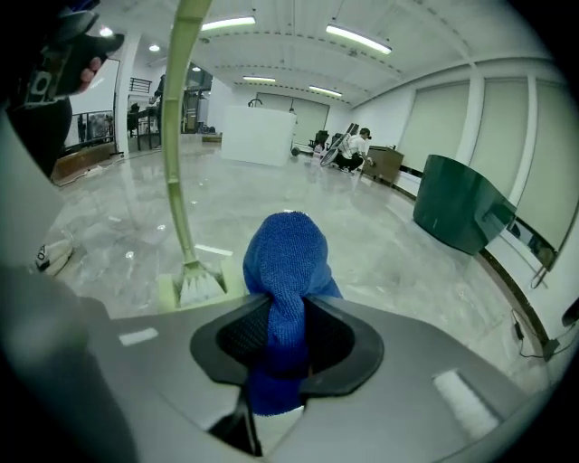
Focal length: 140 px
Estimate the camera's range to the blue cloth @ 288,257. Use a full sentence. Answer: In this image, the depth of the blue cloth @ 288,257 is roughly 3.7 inches.
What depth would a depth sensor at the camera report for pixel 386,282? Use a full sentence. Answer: Measured from the camera, pixel 386,282 is 12.1 inches away.
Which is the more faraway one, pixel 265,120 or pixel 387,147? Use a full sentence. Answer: Given pixel 265,120 and pixel 387,147, the farther one from the lens is pixel 387,147.
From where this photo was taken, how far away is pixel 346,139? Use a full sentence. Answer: From where the picture was taken, pixel 346,139 is about 84.5 inches away.
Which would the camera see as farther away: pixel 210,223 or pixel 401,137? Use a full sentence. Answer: Between pixel 210,223 and pixel 401,137, the one lying at greater depth is pixel 401,137.
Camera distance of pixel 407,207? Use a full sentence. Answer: The z-distance from the camera to pixel 407,207 is 46.5 inches.
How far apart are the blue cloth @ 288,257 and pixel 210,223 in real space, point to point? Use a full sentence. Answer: As the crow flies, the blue cloth @ 288,257 to pixel 210,223 is 14.9 inches.
